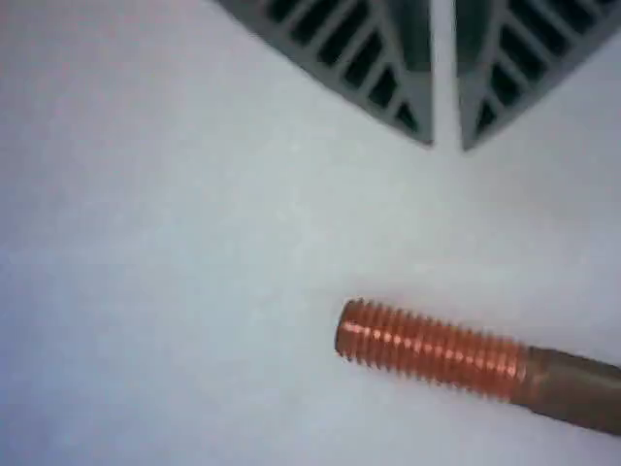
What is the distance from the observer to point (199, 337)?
0.156 metres

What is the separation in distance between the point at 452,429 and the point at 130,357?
0.117 m

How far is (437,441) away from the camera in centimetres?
15.8

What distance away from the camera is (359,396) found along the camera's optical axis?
0.158 meters

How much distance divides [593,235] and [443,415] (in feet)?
0.297

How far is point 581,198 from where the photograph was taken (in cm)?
17.3

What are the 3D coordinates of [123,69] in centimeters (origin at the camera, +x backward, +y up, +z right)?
(-16.4, 6.1, -7.0)

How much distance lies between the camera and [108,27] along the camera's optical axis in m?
0.166

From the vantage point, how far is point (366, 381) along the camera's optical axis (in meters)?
0.159

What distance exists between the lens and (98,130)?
0.161 meters

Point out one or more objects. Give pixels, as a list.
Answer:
- loose copper bolt (437,352)

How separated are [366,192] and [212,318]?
0.241 feet

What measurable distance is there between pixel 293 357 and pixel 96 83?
124mm

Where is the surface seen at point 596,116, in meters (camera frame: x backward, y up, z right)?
(-0.177, 0.047, 0.116)

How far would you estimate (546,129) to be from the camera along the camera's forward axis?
17.5 centimetres
